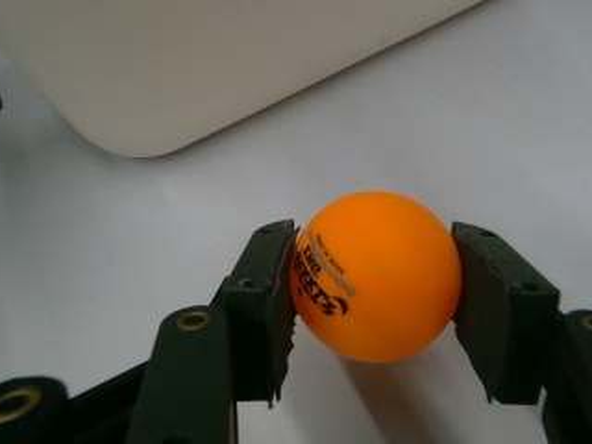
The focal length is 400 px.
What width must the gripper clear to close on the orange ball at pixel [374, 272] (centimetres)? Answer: approximately 3.1 centimetres
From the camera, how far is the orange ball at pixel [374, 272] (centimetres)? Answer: approximately 6.6 centimetres
